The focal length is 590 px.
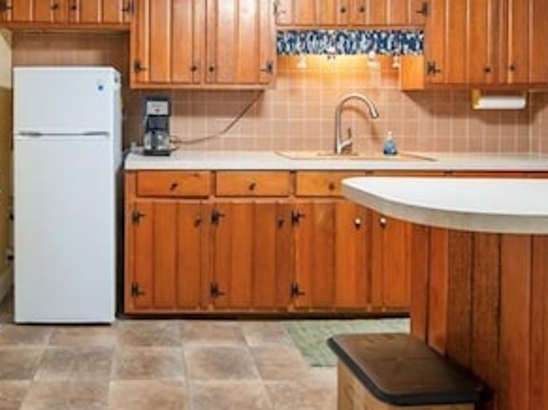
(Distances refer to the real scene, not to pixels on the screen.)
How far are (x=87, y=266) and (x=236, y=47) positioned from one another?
1.69m

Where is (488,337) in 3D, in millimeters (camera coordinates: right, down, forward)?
(632, 398, 2018)

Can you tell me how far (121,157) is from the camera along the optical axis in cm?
387

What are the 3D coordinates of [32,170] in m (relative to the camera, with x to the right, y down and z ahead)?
(-1.41, -0.20, 3.23)

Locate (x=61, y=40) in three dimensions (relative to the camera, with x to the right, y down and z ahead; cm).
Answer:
(-149, -116, 385)

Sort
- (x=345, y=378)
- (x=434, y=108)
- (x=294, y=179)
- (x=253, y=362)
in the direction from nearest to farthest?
(x=345, y=378), (x=253, y=362), (x=294, y=179), (x=434, y=108)

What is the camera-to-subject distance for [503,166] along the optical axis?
3902mm

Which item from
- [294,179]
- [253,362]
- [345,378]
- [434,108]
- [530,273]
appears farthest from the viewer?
[434,108]

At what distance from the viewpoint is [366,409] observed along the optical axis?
2060mm

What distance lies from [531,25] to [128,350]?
10.9 ft

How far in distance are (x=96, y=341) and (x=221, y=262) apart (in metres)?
0.88

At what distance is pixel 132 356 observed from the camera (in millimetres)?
3025

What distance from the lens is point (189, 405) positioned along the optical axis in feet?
8.40

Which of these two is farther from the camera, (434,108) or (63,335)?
(434,108)

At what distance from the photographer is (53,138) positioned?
323 cm

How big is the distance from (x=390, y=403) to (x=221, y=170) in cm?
194

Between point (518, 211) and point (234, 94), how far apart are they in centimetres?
282

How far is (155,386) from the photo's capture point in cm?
271

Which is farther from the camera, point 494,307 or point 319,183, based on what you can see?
point 319,183

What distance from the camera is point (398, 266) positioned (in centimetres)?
383

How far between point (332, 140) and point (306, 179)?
792 millimetres

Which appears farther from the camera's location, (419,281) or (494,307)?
(419,281)

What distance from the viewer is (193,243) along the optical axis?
3.56 meters
